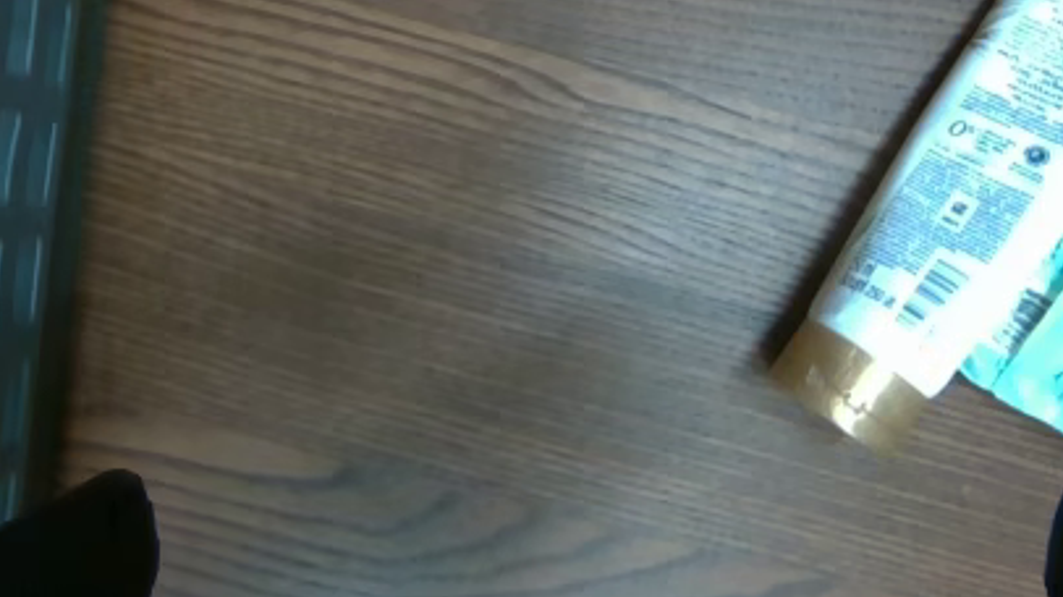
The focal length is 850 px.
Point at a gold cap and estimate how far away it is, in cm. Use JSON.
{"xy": [826, 370], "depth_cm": 27.8}
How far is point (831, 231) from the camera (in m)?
0.315
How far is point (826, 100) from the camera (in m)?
0.316
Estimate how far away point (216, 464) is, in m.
0.307
